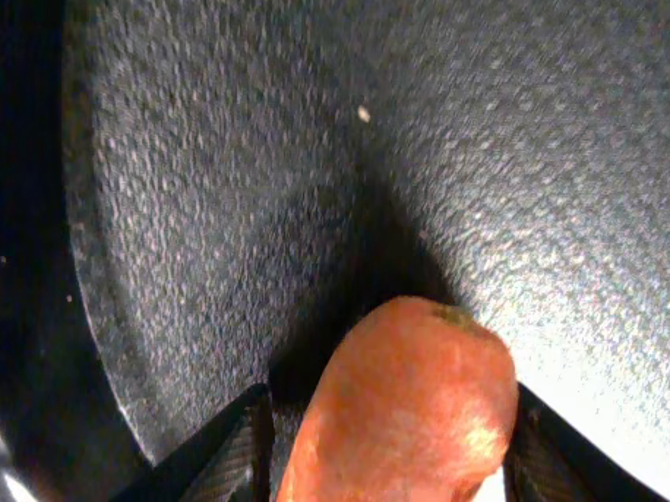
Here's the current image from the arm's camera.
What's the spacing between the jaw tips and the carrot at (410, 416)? about 25 millimeters
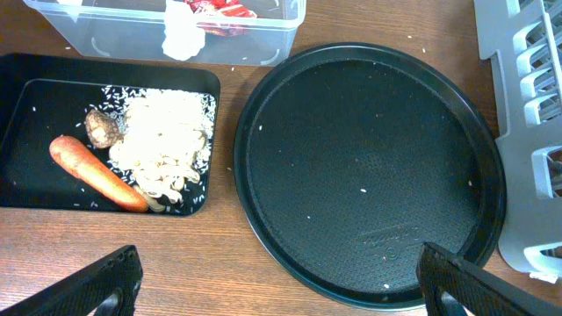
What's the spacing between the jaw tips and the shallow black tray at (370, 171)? about 311 millimeters
